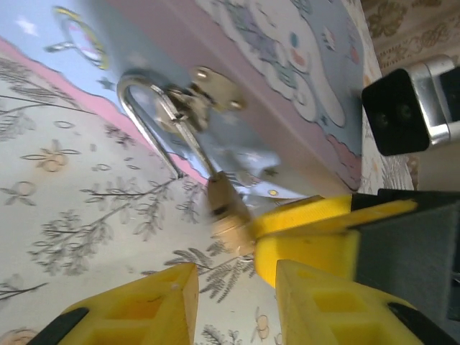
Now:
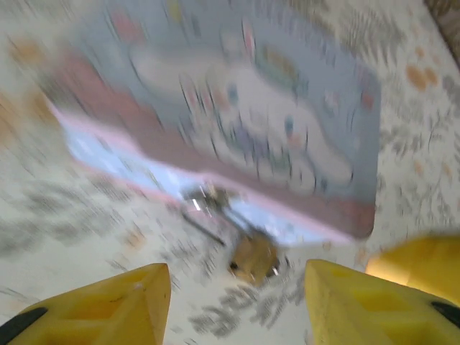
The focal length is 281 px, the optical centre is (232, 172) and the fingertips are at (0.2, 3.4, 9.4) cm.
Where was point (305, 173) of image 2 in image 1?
[308, 99]
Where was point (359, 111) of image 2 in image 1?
[349, 63]
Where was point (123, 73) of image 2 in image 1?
out of view
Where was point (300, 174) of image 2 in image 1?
[303, 97]
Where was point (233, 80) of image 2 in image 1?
out of view
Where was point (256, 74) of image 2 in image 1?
out of view
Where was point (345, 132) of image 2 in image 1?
[339, 78]
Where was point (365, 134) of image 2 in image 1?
[352, 86]
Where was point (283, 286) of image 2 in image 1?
[237, 254]
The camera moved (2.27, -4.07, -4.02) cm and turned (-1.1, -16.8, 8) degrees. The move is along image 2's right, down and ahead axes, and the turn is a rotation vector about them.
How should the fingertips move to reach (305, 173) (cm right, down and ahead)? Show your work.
Match in image 1: (308, 99)
Lens distortion: small
With the camera's turn undone = (308, 99) rotated by (1.1, 16.8, -8) degrees = (394, 66)
Shift in y = 66 - 173 = -107 px
Pixels from centre = 66 - 172 = -106 px
Depth = (focal length * move down - pixels from centre * move ahead) / shift = (281 * (-4.07) - (-106) * (-4.02)) / (-107) = (-1143.67 - 426.12) / (-107) = -1569.79 / (-107) = 14.7 cm
Right of the camera = (x - centre x) * depth / focal length = (305 - 232) * 14.7 / 281 = 3.8 cm
Down from the camera = (y - centre y) * depth / focal length = (173 - 172) * 14.7 / 281 = 0.1 cm
Offset = (right, down, depth) - fingertips = (3.8, 0.1, 14.7) - (0.2, 3.4, 9.4) = (3.6, -3.3, 5.3) cm
If I closed now, would that point be between the fingertips? no
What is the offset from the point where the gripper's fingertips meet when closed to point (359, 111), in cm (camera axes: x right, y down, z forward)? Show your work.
Match in image 1: (349, 63)
Lens distortion: small
With the camera's turn undone = (349, 63) rotated by (1.1, 16.8, -8) degrees = (442, 11)
Shift in y = 11 - 111 = -100 px
Pixels from centre = 11 - 172 = -161 px
Depth = (focal length * move down - pixels from centre * move ahead) / shift = (281 * (-4.07) - (-161) * (-4.02)) / (-100) = (-1143.67 - 647.22) / (-100) = -1790.89 / (-100) = 17.9 cm
Right of the camera = (x - centre x) * depth / focal length = (359 - 232) * 17.9 / 281 = 8.1 cm
Down from the camera = (y - centre y) * depth / focal length = (111 - 172) * 17.9 / 281 = -3.9 cm
Offset = (right, down, depth) - fingertips = (8.1, -3.9, 17.9) - (0.2, 3.4, 9.4) = (7.9, -7.3, 8.5) cm
If I closed now, would that point be between the fingertips? no
